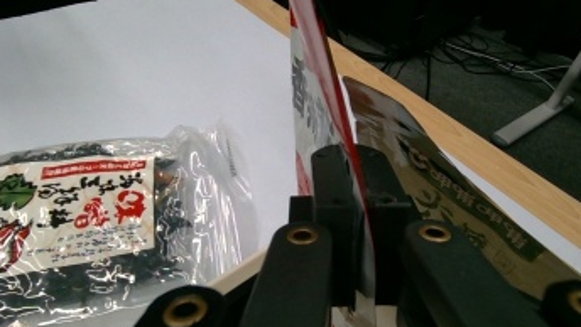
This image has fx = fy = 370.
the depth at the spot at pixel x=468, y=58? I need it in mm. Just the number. 1771
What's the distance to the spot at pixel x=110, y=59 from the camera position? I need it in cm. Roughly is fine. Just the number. 47
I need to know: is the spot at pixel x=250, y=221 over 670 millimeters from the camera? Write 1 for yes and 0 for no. 0
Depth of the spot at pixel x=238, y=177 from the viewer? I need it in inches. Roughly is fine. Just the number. 14
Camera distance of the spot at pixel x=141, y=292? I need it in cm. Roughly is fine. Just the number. 27
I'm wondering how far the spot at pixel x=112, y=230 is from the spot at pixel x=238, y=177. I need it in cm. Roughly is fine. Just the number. 11
